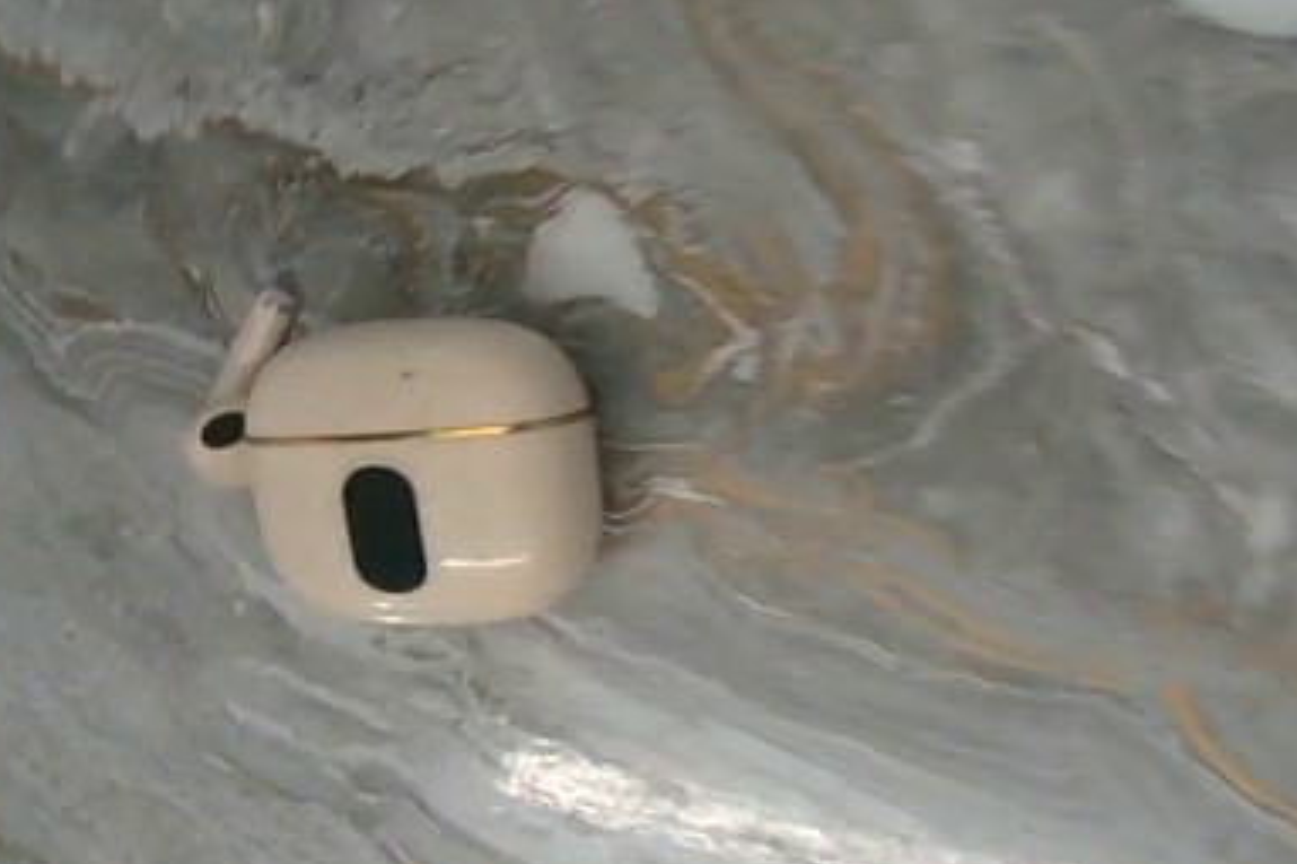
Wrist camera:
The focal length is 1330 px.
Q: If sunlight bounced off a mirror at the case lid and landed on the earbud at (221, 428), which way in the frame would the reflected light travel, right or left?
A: Left
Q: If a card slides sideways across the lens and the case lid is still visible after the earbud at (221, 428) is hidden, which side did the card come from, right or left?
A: Left
